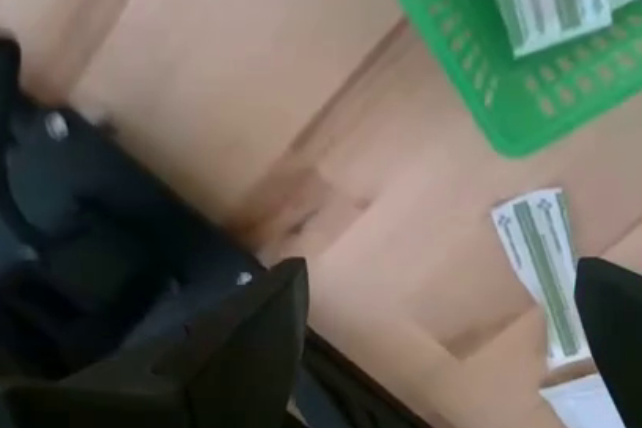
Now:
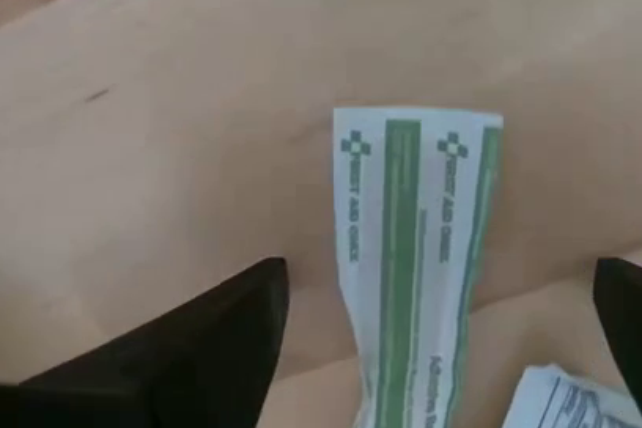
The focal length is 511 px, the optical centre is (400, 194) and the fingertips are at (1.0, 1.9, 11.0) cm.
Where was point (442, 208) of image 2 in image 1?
[550, 230]
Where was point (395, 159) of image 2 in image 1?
[522, 220]
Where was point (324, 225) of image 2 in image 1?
[502, 256]
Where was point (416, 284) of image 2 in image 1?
[551, 265]
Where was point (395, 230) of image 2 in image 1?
[533, 247]
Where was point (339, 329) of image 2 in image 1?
[524, 296]
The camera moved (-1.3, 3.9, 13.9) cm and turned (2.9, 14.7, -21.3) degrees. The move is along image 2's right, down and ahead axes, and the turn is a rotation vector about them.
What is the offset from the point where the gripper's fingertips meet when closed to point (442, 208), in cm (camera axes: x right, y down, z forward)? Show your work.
In image 1: (550, 230)
Lens distortion: small
With the camera's turn undone = (550, 230) rotated by (-2.9, -14.7, 21.3) degrees = (391, 281)
Shift in y = 281 − 208 = 73 px
Pixels from centre = 281 − 194 = 87 px
Depth = (focal length × move down − pixels from centre × move ahead) / shift = (511 × 3.9 − 87 × 13.9) / 73 = (1992.9 − 1209.3) / 73 = 783.6 / 73 = 10.7 cm
Right of the camera = (x − centre x) × depth / focal length = (442 − 400) × 10.7 / 511 = 0.9 cm
Down from the camera = (y − centre y) × depth / focal length = (208 − 194) × 10.7 / 511 = 0.3 cm
Offset = (right, down, depth) − fingertips = (0.9, 0.3, 10.7) − (1.0, 1.9, 11.0) = (-0.1, -1.6, -0.3) cm
Between the fingers? maybe
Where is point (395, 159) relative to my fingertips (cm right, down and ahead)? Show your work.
In image 1: (522, 220)
Lens distortion: small
With the camera's turn undone = (522, 220) rotated by (-2.9, -14.7, 21.3) degrees = (370, 263)
Shift in y = 263 − 159 = 104 px
Pixels from centre = 263 − 194 = 69 px
Depth = (focal length × move down − pixels from centre × move ahead) / shift = (511 × 3.9 − 69 × 13.9) / 104 = (1992.9 − 959.1) / 104 = 1033.8 / 104 = 9.9 cm
Right of the camera = (x − centre x) × depth / focal length = (395 − 400) × 9.9 / 511 = -0.1 cm
Down from the camera = (y − centre y) × depth / focal length = (159 − 194) × 9.9 / 511 = -0.7 cm
Offset = (right, down, depth) − fingertips = (-0.1, -0.7, 9.9) − (1.0, 1.9, 11.0) = (-1.1, -2.6, -1.1) cm
Between the fingers? no
